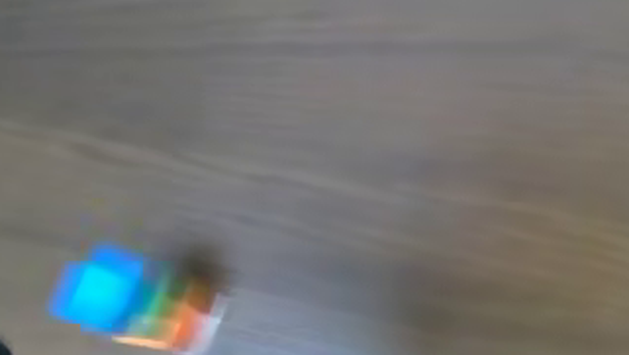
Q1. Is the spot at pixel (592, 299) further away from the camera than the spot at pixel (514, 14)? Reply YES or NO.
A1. NO.

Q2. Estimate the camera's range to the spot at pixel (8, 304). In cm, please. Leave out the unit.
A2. 42.8

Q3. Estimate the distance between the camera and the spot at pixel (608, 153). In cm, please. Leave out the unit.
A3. 40.6

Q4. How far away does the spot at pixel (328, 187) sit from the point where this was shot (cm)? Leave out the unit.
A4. 42.4

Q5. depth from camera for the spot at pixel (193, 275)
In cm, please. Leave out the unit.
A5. 41.7

